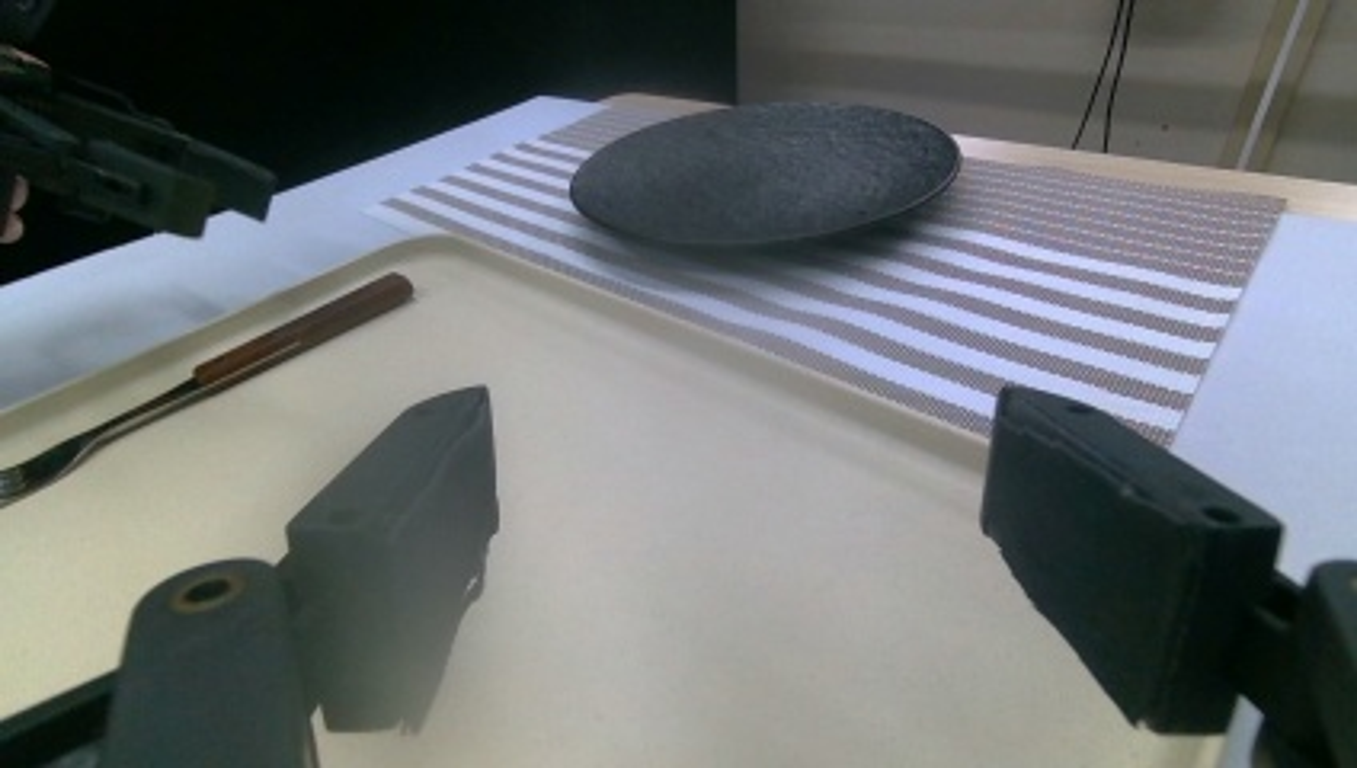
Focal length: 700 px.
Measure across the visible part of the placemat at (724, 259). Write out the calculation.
Real size ≈ 45.1 cm
Edges: (373, 211), (1222, 329)
Apparent size = sqrt((1222 - 373)^2 + (329 - 211)^2) = 857 px
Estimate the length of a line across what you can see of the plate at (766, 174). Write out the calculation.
Real size ≈ 20.0 cm
Edges: (570, 192), (959, 157)
Apparent size = sqrt((959 - 570)^2 + (192 - 157)^2) = 391 px
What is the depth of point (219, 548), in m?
0.217
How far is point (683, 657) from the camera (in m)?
0.168
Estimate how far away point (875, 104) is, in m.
1.516
